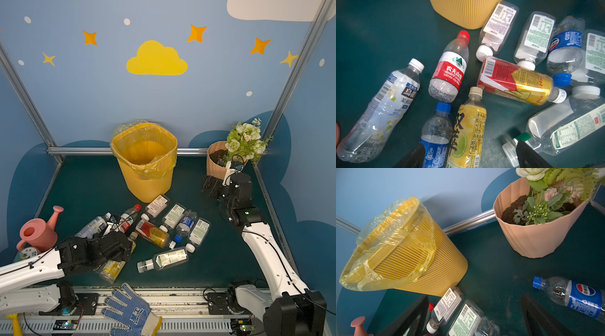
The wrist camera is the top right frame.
How far away is the blue-label bottle @ (434, 138) from the hand's fingertips, in metres? -> 0.100
The gripper needs to line up with the yellow-label bottle @ (467, 130); what side-to-side move does that take, in metres? Positive means right. -> -0.001
How far does the arm still need to advance before the fingertips are even with the yellow-label bottle @ (467, 130), in metres? -> 0.059
